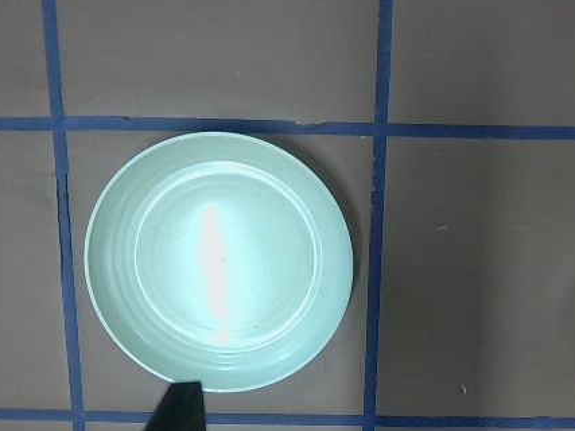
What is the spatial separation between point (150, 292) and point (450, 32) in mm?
303

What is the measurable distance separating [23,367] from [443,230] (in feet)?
1.155

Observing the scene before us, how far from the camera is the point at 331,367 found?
495 mm

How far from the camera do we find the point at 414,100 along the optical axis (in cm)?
46.9

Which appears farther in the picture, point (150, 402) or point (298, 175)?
point (150, 402)

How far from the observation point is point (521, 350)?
18.98 inches

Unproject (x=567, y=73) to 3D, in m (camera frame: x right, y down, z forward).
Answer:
(0.211, -0.108, 0.459)

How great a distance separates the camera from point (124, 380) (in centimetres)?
50.9

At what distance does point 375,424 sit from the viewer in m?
0.497

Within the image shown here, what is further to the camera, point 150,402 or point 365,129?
point 150,402

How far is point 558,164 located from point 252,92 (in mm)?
240

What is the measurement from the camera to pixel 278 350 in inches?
19.39

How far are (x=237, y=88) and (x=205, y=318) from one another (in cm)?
18.0

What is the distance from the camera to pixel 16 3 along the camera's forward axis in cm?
48.5

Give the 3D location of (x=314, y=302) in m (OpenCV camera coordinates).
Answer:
(0.021, 0.068, 0.485)

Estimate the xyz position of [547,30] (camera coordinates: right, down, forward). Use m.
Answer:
(0.194, -0.139, 0.457)

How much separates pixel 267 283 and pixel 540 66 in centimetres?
26.6

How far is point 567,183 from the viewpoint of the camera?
46.7 cm

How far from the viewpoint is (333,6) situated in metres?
0.467

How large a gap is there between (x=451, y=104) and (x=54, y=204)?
0.314m
